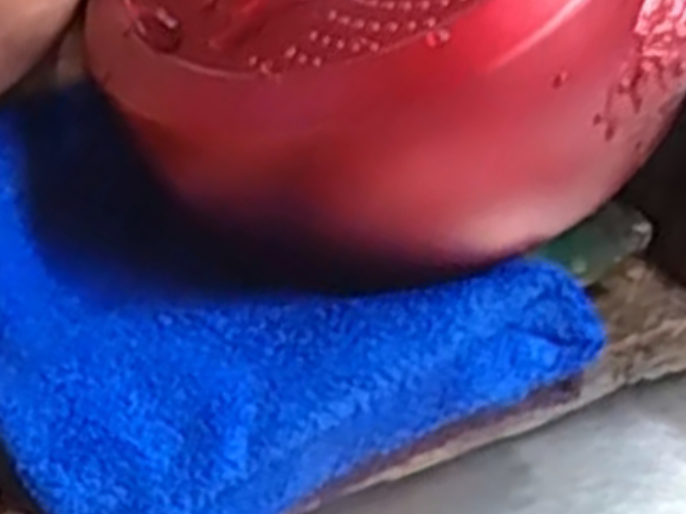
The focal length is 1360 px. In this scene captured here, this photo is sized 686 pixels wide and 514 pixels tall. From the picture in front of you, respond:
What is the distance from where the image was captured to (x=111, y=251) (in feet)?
1.027

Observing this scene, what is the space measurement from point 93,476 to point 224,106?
0.256ft

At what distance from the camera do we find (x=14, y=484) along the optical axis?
0.868ft

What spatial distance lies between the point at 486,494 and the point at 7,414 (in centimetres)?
11.5

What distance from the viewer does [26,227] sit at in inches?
12.61

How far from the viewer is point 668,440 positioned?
13.12 inches

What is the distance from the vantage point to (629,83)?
0.874 feet

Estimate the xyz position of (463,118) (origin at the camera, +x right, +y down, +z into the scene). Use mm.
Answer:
(24, -27, 266)

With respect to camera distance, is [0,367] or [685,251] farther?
[685,251]

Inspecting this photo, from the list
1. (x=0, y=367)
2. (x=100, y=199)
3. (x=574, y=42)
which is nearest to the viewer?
(x=574, y=42)

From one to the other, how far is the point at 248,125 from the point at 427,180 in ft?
0.127

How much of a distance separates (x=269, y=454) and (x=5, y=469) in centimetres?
5.1

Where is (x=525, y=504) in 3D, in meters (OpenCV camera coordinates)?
(0.042, 0.057, 0.319)

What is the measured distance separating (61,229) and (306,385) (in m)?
0.085

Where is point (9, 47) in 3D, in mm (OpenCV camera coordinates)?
(-81, -51, 325)

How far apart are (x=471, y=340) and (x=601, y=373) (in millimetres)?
55

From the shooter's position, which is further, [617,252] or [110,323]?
[617,252]

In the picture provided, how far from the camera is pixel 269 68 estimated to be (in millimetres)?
268

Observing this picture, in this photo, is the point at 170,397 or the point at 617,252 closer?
the point at 170,397

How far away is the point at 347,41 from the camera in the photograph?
263mm

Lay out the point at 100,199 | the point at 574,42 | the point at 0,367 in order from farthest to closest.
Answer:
the point at 100,199
the point at 0,367
the point at 574,42

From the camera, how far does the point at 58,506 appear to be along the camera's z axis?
259mm

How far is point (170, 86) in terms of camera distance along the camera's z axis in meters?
0.283
